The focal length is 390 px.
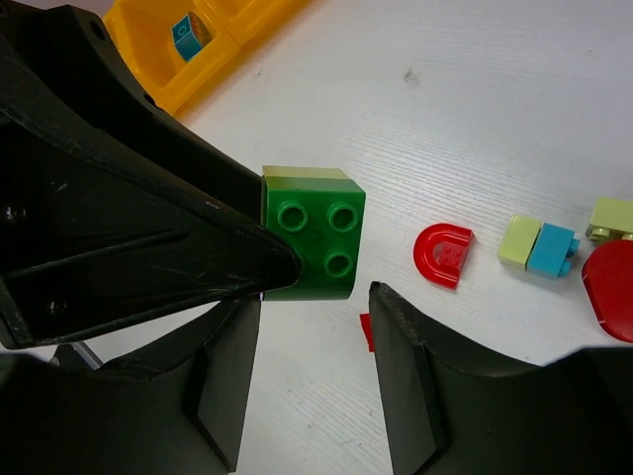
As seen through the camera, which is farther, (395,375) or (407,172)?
(407,172)

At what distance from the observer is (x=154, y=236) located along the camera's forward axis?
11.3 centimetres

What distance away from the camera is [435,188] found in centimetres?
33.3

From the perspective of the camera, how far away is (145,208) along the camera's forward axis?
111mm

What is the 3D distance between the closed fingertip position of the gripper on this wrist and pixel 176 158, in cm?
7.4

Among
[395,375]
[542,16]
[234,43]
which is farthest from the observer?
[234,43]

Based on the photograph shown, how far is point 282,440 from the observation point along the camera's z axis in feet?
1.158

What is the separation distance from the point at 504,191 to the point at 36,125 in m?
0.304

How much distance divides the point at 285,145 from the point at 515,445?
0.403 m

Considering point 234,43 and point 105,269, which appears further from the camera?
point 234,43

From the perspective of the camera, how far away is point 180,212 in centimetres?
11.2

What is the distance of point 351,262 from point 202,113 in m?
0.441

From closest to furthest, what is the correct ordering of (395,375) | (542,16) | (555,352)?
(395,375) < (555,352) < (542,16)

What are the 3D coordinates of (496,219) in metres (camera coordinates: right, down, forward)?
(0.143, -0.013, 0.304)

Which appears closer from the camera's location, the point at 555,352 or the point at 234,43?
the point at 555,352

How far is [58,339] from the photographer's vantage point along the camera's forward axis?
11.5 centimetres

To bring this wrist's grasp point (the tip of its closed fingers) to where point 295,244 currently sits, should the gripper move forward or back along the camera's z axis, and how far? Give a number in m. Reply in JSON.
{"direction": "back", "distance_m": 0.023}

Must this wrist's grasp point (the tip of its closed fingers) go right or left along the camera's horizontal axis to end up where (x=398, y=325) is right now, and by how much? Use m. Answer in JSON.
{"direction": "right", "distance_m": 0.021}

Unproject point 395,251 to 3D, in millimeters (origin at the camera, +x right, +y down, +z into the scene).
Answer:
(71, 14, 339)

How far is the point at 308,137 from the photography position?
1.351 ft

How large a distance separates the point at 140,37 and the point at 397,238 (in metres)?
0.444

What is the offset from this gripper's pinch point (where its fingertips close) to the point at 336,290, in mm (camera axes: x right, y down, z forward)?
(8, -2, -16)

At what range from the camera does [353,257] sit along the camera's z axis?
0.130 m

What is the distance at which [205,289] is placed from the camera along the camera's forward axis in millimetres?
120

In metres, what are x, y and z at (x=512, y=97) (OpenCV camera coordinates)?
(0.164, -0.113, 0.317)

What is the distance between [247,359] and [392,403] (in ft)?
0.158

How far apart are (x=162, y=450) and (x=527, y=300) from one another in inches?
11.16
